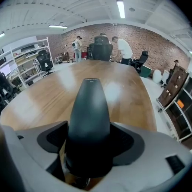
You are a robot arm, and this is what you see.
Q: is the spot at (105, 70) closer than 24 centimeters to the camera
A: No
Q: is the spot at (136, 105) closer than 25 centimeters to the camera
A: Yes
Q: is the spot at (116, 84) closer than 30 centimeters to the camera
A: Yes
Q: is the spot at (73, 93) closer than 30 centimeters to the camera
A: Yes
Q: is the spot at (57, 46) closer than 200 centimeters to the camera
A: No
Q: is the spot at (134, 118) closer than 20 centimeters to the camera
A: Yes
